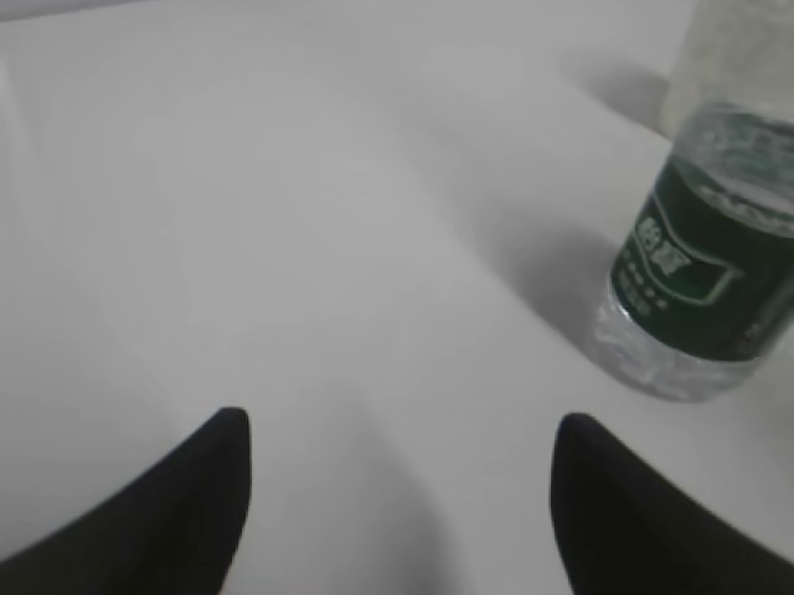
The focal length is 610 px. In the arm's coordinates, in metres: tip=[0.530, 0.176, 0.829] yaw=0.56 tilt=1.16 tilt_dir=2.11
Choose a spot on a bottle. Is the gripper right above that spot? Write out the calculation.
Bottle: at (707, 273)
Going straight down, the gripper lands at: (393, 578)
Gap right in the image: about 0.083 m
Gap up in the image: about 0.063 m
Image right, in the arm's axes = (cos(yaw), sin(yaw)) = (cos(0.56), sin(0.56)) = (0.847, 0.531)
Image up, in the arm's axes = (-sin(yaw), cos(yaw)) = (-0.531, 0.847)
Move = gap right * image right + gap up * image up = 0.083 * (0.847, 0.531) + 0.063 * (-0.531, 0.847) = (0.037, 0.097) m
Target = tip + move = (0.530, 0.176) + (0.037, 0.097) = (0.567, 0.273) m
Distance to move = sqrt(0.037^2 + 0.097^2) = 0.104 m
Lined up (within 0.02 m)? 0.104 >= 0.02, so no
